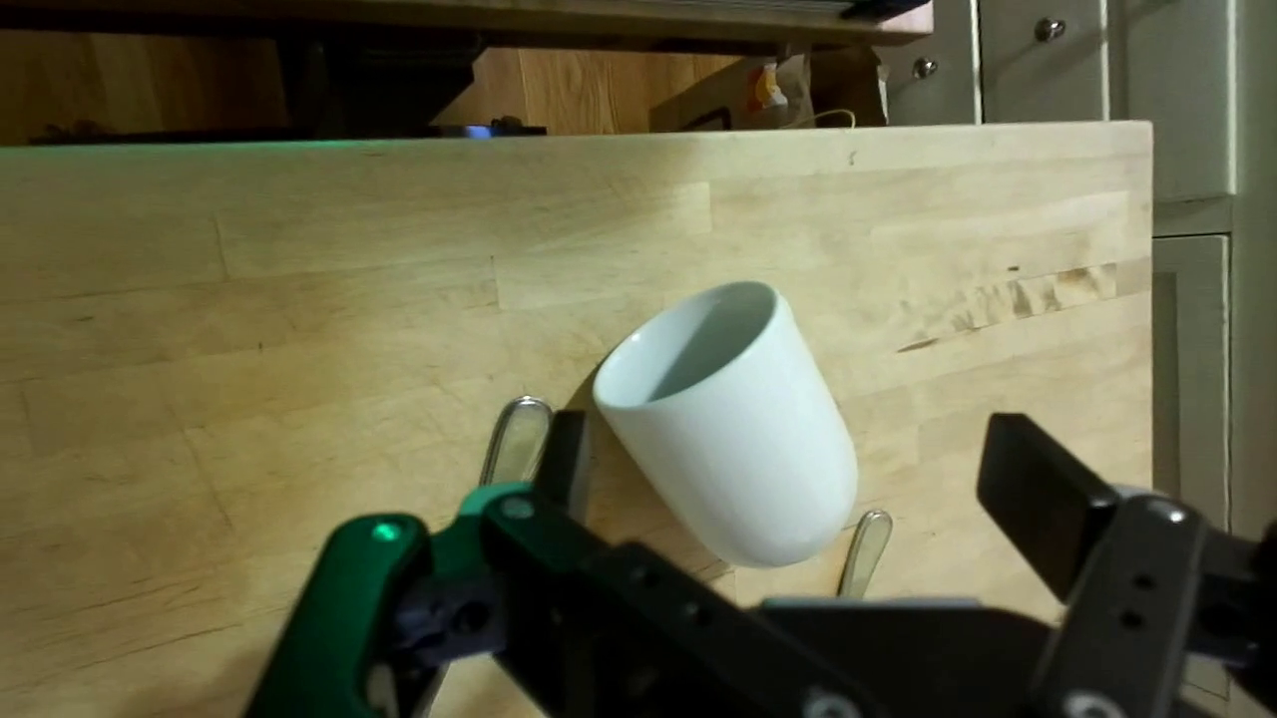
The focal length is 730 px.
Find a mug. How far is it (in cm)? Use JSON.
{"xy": [711, 392], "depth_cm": 24.8}
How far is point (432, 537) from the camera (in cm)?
11.5
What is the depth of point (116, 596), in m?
0.236
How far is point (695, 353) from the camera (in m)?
0.314
